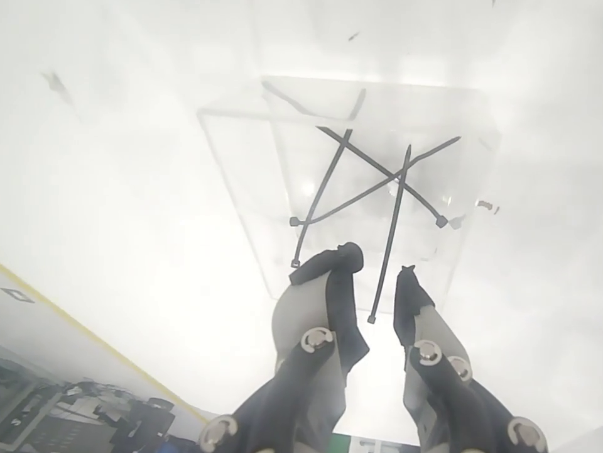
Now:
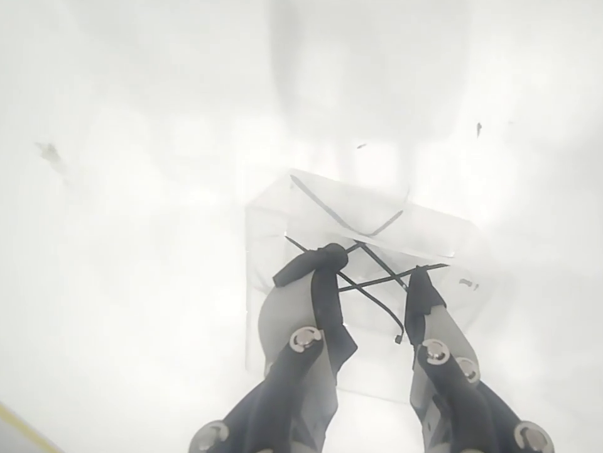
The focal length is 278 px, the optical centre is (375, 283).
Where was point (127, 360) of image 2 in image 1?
[170, 291]
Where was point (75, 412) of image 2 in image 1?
[142, 337]
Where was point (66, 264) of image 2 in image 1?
[99, 199]
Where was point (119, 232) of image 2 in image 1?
[134, 163]
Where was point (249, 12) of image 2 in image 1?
out of view
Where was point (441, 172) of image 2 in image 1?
[448, 57]
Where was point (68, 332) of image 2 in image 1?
[118, 266]
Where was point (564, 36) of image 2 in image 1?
out of view
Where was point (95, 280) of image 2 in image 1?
[127, 215]
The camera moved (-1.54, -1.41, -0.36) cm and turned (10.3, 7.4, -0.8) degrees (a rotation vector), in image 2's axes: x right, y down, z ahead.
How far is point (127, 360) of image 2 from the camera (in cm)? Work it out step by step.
Match in image 1: (170, 291)
Lens distortion: small
With the camera's turn undone = (170, 291) rotated by (-10.3, -7.4, 0.8) degrees = (102, 342)
Disparity in x = 102 - 127 = -25 px
Pixels from centre = 102 - 375 = -273 px
Depth = (focal length · move right - pixels from centre · move ahead) / disparity = (278 · (-1.54) - (-273) · (-0.36)) / (-25) = (-428.12 - 98.28) / (-25) = -526.4 / (-25) = 21.1 cm
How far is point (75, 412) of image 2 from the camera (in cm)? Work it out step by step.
Match in image 1: (142, 337)
Lens distortion: small
With the camera's turn undone = (142, 337) rotated by (-10.3, -7.4, 0.8) degrees = (55, 399)
Disparity in x = 55 - 75 = -20 px
Pixels from centre = 55 - 375 = -320 px
Depth = (focal length · move right - pixels from centre · move ahead) / disparity = (278 · (-1.54) - (-320) · (-0.36)) / (-20) = (-428.12 - 115.2) / (-20) = -543.32 / (-20) = 27.2 cm
